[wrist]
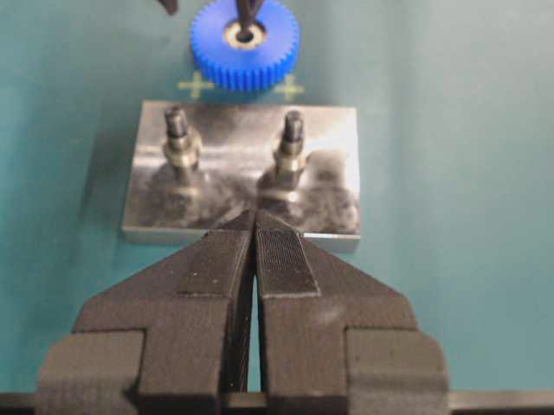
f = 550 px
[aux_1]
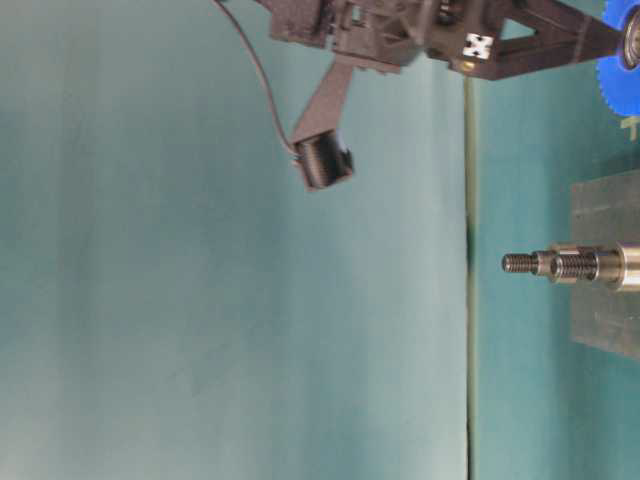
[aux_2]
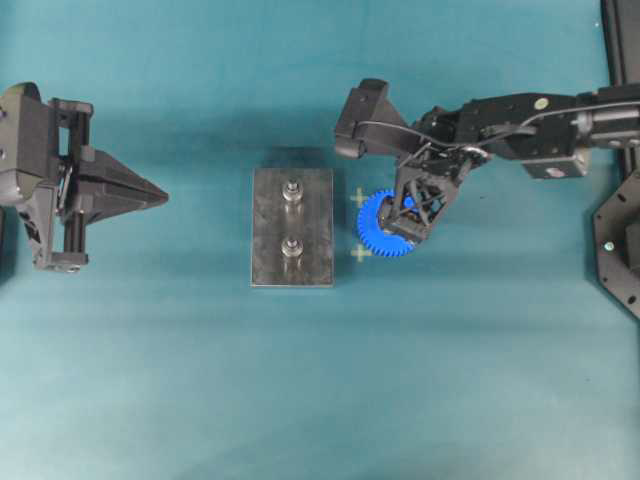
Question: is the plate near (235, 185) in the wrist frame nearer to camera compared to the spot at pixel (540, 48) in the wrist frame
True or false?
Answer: true

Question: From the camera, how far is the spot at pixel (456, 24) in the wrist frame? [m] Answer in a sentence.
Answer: The spot at pixel (456, 24) in the wrist frame sits 0.453 metres from the camera.

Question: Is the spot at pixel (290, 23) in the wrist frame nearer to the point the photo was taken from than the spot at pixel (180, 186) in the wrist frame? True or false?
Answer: false

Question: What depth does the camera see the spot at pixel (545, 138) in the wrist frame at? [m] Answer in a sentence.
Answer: The distance from the camera to the spot at pixel (545, 138) in the wrist frame is 0.401 metres.

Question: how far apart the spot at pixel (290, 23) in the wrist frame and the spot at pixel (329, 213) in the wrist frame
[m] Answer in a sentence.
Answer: The direct distance between the spot at pixel (290, 23) in the wrist frame and the spot at pixel (329, 213) in the wrist frame works out to 0.159 metres.

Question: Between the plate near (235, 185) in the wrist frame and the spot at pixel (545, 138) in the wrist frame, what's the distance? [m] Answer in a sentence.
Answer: The distance from the plate near (235, 185) in the wrist frame to the spot at pixel (545, 138) in the wrist frame is 0.231 metres.

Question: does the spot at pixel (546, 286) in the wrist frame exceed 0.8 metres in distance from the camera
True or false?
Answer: false

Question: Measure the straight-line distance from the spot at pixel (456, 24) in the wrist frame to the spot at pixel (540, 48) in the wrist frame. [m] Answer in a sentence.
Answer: The 3D distance between the spot at pixel (456, 24) in the wrist frame and the spot at pixel (540, 48) in the wrist frame comes to 0.069 metres.

